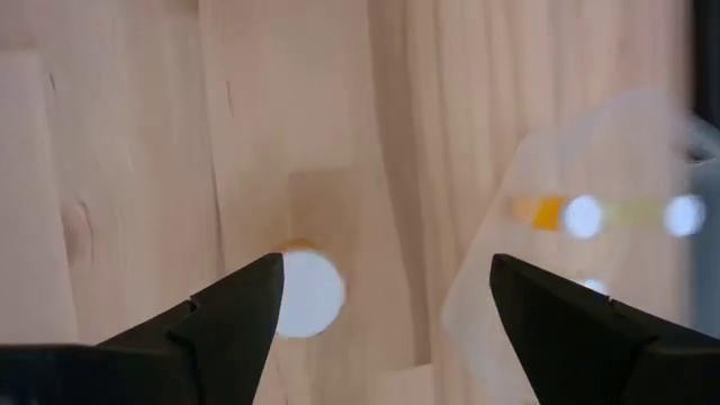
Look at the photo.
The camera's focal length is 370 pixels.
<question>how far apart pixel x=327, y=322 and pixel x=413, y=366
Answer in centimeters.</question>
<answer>~11.3 cm</answer>
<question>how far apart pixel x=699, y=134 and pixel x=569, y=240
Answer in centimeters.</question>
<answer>~14.8 cm</answer>
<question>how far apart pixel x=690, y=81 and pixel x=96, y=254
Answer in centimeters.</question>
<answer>~47.1 cm</answer>
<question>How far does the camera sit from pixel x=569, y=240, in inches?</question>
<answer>~11.5 in</answer>
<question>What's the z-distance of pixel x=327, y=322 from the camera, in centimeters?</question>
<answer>~19.0 cm</answer>
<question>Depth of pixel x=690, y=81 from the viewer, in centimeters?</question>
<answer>~30.8 cm</answer>
